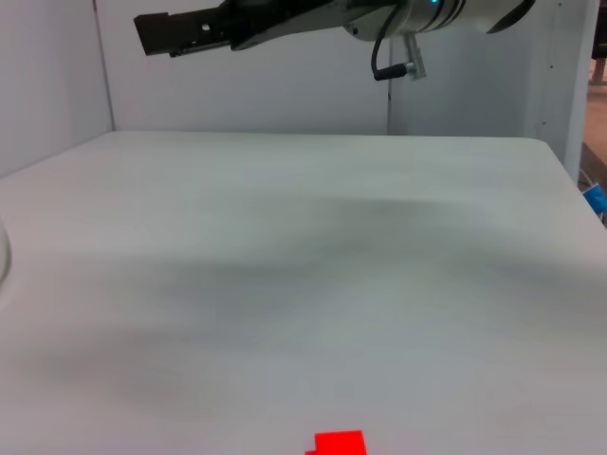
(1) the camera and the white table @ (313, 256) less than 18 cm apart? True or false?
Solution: false
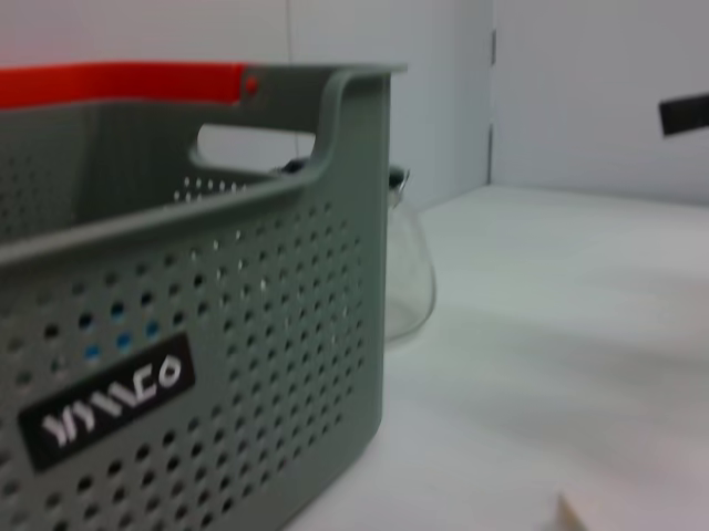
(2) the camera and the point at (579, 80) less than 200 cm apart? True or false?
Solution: true
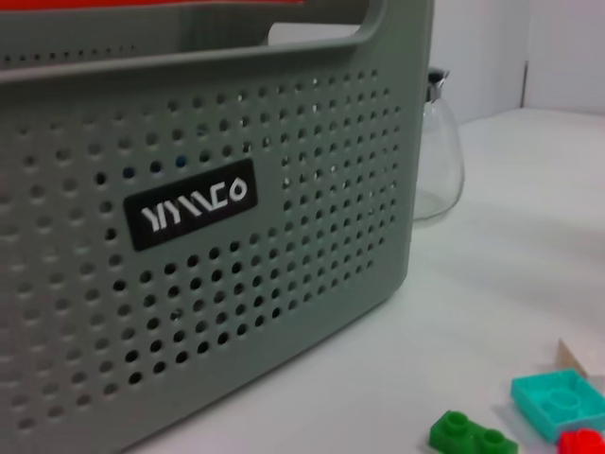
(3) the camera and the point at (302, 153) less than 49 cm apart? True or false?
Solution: true
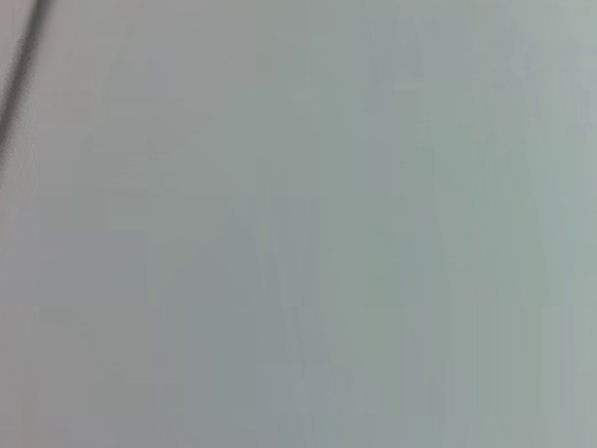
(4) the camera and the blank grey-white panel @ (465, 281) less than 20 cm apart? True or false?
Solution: false
